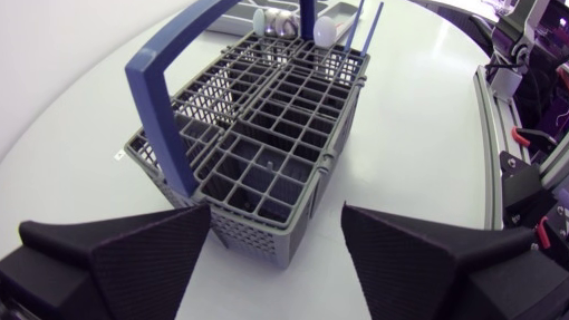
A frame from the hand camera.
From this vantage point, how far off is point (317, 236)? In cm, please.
around 25.6 centimeters
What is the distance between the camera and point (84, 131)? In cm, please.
around 35.6 centimeters
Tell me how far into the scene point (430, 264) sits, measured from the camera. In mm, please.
around 45 millimeters
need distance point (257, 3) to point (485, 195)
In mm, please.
around 718 millimeters
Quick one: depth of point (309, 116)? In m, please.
around 0.190 meters
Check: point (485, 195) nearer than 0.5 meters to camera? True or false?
true
